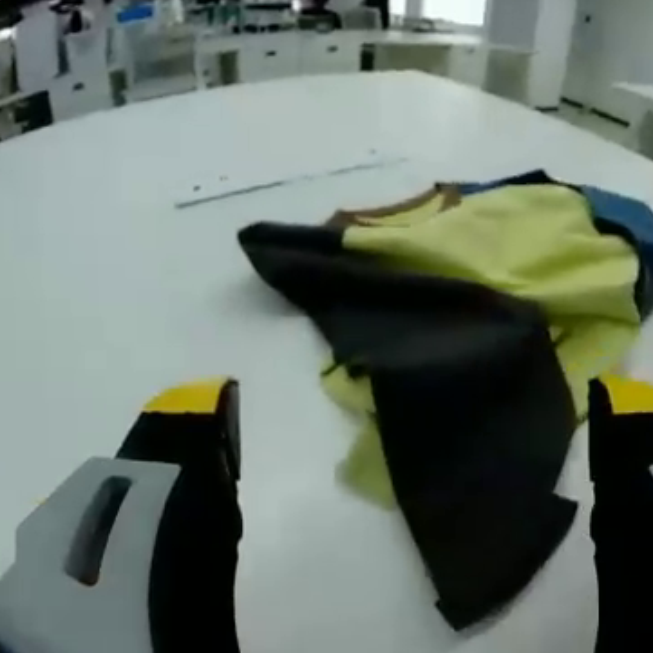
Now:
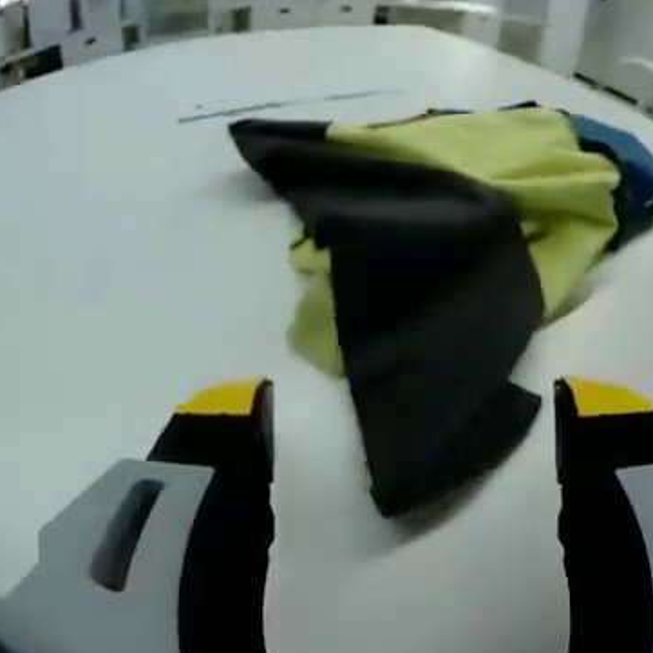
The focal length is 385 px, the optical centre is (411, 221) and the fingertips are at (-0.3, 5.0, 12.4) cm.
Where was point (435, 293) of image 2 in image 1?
[478, 429]
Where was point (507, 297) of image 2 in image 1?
[544, 420]
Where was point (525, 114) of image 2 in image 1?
[539, 193]
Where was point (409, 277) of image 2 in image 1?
[454, 419]
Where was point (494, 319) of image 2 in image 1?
[536, 444]
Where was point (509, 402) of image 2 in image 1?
[553, 511]
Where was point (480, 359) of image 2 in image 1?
[525, 480]
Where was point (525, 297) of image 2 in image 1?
[559, 415]
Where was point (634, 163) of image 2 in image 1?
[651, 243]
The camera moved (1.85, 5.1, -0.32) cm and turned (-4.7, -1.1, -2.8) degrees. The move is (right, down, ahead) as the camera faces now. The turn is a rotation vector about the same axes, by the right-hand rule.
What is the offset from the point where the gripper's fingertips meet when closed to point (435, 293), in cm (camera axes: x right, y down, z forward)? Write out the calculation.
In image 1: (478, 429)
Lens distortion: too large to triangulate
Depth by eye ≈ 16.3 cm
Right of the camera = (x − centre x) × depth ÷ focal length = (435 − 411) × 16.3 ÷ 385 = 1.0 cm
Down from the camera = (y − centre y) × depth ÷ focal length = (293 − 221) × 16.3 ÷ 385 = 3.0 cm
From the fingertips = (right, down, depth) − fingertips = (1.0, 3.0, 16.3) − (-0.3, 5.0, 12.4) = (1.3, -2.0, 3.9) cm
Would the fingertips close on that exact spot? no
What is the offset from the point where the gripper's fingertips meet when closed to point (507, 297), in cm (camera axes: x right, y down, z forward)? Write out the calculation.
In image 1: (544, 420)
Lens distortion: too large to triangulate
Depth by eye ≈ 16.8 cm
Right of the camera = (x − centre x) × depth ÷ focal length = (507 − 411) × 16.8 ÷ 385 = 4.2 cm
Down from the camera = (y − centre y) × depth ÷ focal length = (297 − 221) × 16.8 ÷ 385 = 3.3 cm
From the fingertips = (right, down, depth) − fingertips = (4.2, 3.3, 16.8) − (-0.3, 5.0, 12.4) = (4.5, -1.7, 4.4) cm
Would the fingertips close on that exact spot? no
